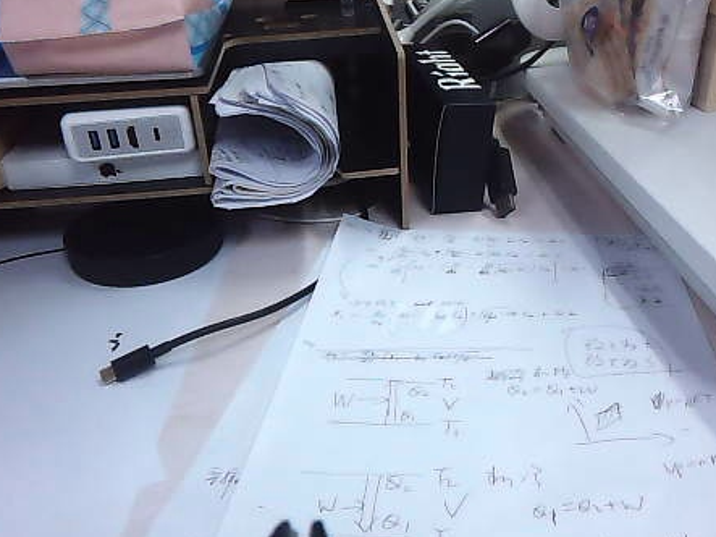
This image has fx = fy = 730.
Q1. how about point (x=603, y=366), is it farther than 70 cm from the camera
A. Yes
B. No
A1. B

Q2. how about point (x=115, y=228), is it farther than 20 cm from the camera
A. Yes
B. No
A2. A

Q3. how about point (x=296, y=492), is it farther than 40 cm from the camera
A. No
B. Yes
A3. A

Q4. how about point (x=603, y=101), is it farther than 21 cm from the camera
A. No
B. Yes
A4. B

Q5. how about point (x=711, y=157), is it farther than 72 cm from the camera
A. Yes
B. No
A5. B

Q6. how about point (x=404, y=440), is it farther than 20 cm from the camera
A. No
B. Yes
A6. B

